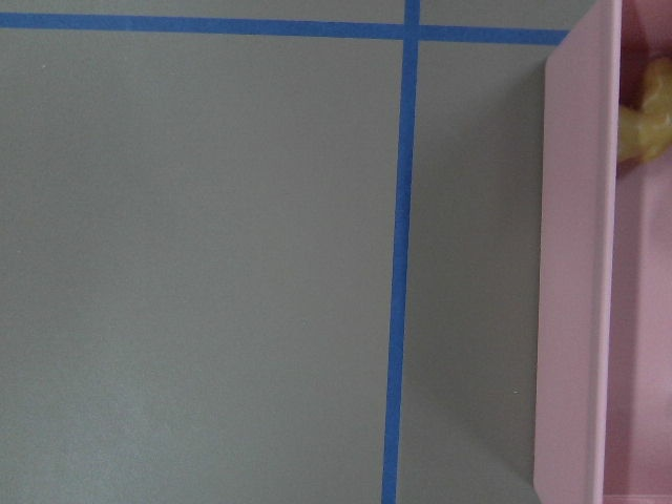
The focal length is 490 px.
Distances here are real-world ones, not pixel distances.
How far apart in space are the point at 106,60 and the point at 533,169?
0.294 meters

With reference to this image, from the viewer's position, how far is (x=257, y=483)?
1.130ft

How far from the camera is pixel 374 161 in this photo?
32.7 centimetres

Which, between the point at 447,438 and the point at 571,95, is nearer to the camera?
the point at 571,95

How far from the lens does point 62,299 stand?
0.338 meters

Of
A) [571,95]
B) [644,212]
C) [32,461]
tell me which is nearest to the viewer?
[571,95]

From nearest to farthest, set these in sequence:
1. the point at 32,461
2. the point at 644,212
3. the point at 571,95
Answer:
the point at 571,95 < the point at 644,212 < the point at 32,461

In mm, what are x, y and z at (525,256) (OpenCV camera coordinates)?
(127, 1, 329)

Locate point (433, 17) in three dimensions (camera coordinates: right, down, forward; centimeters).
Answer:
(6.3, -15.6, 31.9)

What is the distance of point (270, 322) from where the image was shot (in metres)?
0.336

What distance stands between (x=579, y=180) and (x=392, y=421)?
197 mm

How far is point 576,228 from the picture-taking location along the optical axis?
0.262 m

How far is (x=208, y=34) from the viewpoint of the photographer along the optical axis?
32.3 cm

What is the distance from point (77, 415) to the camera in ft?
1.127

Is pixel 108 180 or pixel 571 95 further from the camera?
pixel 108 180

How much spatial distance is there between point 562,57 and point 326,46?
5.75 inches

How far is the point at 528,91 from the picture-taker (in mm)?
322

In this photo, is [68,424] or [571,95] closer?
[571,95]

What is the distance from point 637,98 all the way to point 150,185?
1.057ft

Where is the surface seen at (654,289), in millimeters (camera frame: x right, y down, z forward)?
(212, 23, 325)

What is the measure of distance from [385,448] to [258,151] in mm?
223

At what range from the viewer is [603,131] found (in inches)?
9.06

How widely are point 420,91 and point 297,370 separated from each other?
206 millimetres
